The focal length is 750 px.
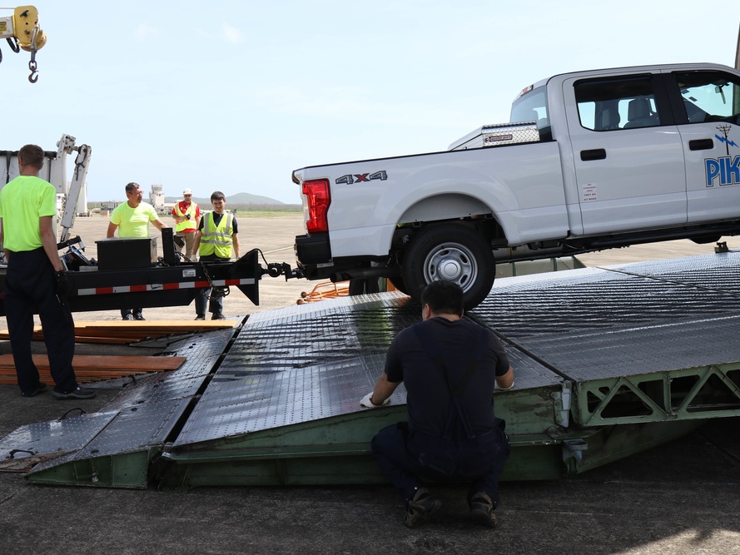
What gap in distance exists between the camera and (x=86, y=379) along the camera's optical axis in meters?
6.56

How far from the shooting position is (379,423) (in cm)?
399

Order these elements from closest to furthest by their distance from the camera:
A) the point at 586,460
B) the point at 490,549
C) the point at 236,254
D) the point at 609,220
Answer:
the point at 490,549 < the point at 586,460 < the point at 609,220 < the point at 236,254

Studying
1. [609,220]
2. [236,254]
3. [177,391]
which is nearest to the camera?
[177,391]

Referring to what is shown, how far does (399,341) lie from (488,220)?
9.73ft

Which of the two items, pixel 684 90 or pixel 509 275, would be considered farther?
pixel 509 275

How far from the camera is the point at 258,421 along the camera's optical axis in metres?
4.11

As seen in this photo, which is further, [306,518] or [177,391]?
[177,391]

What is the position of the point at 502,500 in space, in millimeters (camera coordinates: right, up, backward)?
(690, -1162, -3940)

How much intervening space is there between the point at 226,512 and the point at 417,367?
124 centimetres

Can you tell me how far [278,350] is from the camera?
5982mm

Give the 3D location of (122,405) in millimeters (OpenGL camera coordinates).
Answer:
(-1712, -887, -5211)

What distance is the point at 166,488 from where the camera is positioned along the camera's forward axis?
4.09 meters

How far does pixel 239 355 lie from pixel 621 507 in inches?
127

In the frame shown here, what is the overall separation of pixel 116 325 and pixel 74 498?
15.8ft

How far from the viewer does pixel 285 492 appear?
13.4 ft

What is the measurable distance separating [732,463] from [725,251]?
5787 millimetres

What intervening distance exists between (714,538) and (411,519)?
4.52 ft

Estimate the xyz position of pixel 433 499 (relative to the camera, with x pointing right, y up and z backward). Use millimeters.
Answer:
(300, -1053, -3579)

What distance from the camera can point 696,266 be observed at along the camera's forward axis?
850 cm

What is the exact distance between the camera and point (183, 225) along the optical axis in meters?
10.8

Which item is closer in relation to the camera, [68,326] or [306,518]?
[306,518]

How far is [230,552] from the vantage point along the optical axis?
3.37 m
